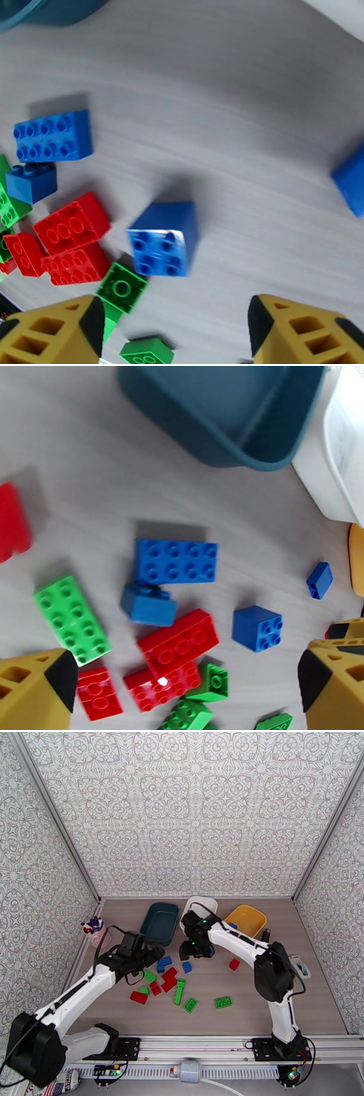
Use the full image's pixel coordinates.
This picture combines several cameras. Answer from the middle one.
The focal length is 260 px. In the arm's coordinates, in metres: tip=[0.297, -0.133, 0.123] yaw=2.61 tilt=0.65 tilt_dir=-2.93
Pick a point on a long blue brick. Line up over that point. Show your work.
Long blue brick: at (175, 561)
Where the gripper would land: (106, 603)
Offset right in the image: about 0.048 m
Offset up in the image: about 0.032 m
Image right, in the arm's axes = (cos(yaw), sin(yaw)) = (cos(2.61), sin(2.61)) = (-0.862, 0.507)
Image up, in the arm's axes = (-sin(yaw), cos(yaw)) = (-0.507, -0.862)
Move = offset right * image right + offset up * image up = 0.048 * (-0.862, 0.507) + 0.032 * (-0.507, -0.862) = (-0.058, -0.003) m
Target = tip + move = (0.297, -0.133) + (-0.058, -0.003) = (0.239, -0.136) m
Length of the move = sqrt((-0.058)^2 + (-0.003)^2) = 0.058 m
Already lined up (within 0.02 m)? 0.058 >= 0.02, so no
